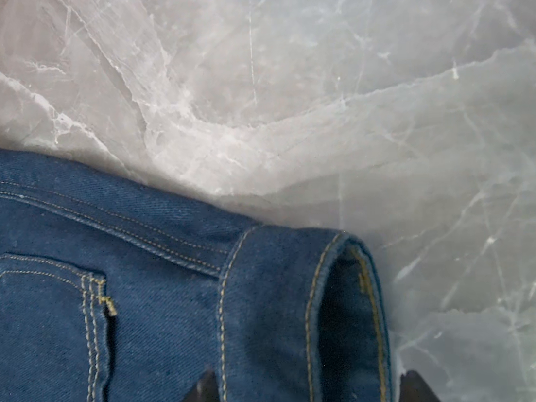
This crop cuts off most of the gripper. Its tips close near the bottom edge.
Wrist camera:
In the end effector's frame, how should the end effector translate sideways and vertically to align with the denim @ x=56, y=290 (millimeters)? 130 millimeters left, then 28 millimeters down.
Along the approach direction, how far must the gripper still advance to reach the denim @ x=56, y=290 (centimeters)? 7.2 centimeters.
